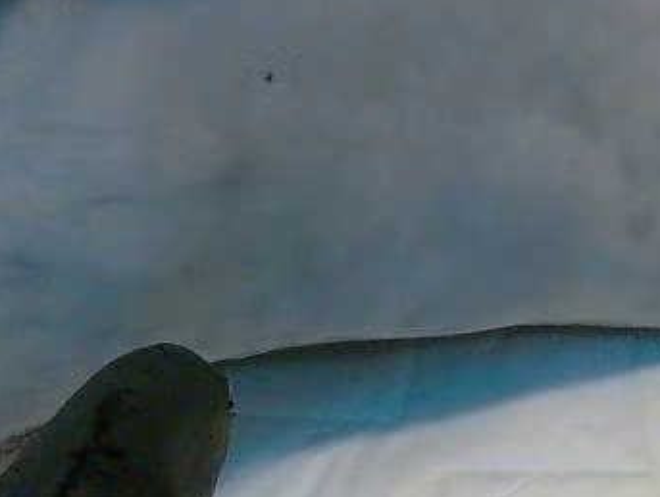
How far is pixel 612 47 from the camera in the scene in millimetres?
289

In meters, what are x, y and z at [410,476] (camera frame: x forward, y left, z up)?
(0.328, -0.035, -0.098)

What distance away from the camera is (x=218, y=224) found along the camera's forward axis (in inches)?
10.05

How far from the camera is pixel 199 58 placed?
244 mm

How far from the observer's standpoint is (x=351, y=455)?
0.340 m

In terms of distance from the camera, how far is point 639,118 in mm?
301

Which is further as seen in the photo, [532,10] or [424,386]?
[424,386]

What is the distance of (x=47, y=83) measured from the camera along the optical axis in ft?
0.789

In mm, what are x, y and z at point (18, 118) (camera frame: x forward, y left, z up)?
(241, 89, 37)

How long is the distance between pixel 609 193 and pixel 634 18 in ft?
0.218

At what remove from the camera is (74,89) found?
0.788ft

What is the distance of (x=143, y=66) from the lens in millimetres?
241

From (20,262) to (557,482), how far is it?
0.223 m

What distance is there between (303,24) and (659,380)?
0.793 feet

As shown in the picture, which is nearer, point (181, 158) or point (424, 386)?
point (181, 158)

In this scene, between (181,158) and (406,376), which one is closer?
(181,158)

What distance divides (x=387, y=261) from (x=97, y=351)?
103 mm

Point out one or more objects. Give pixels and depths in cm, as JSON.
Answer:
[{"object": "pillow", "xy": [351, 110], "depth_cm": 26.1}]
